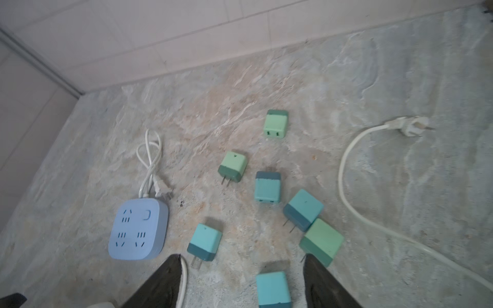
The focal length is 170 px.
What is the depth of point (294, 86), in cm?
38.7
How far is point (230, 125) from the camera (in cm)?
39.0
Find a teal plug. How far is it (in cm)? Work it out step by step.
Position in the image: (267, 180)
Opposite edges: (255, 186), (280, 188)
Span in pixels = sqrt((280 - 255)**2 + (188 - 186)**2) = 25 px
True span ~ 4.1 cm
Depth = focal length * true span / span in pixels = 170 * 4.1 / 25 = 27.9 cm
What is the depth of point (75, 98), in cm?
67.4
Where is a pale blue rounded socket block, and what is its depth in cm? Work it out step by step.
Position in the image: (273, 290)
Opposite edges: (257, 292), (288, 289)
Span in pixels = sqrt((288 - 257)**2 + (292 - 289)**2) = 31 px
True span ~ 4.0 cm
Depth = focal length * true span / span in pixels = 170 * 4.0 / 31 = 21.9 cm
